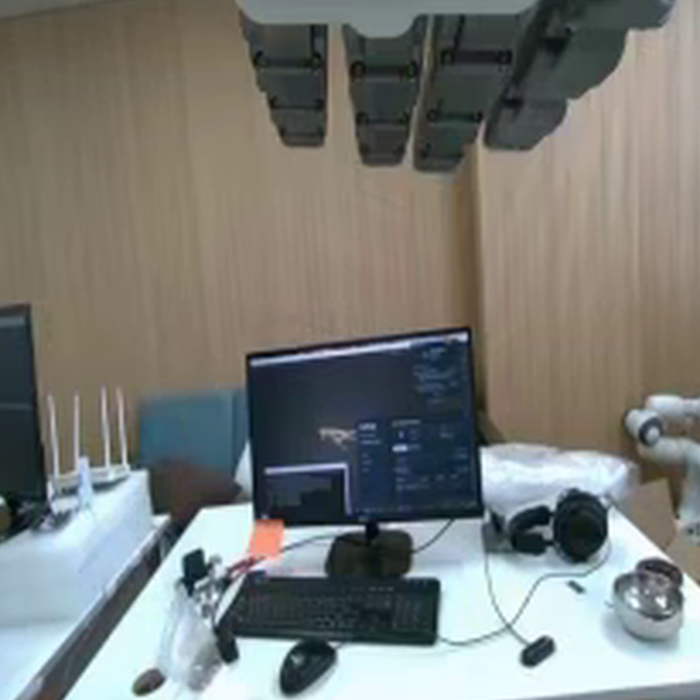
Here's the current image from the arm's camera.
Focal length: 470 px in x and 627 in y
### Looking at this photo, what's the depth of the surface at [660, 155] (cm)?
~258 centimeters

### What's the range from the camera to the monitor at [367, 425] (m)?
~1.11 meters

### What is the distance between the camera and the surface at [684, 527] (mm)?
~2541 millimeters

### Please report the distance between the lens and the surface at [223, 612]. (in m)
~1.02 meters

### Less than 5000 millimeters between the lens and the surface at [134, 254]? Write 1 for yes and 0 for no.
1

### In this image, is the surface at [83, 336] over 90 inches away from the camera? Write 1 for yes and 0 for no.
1

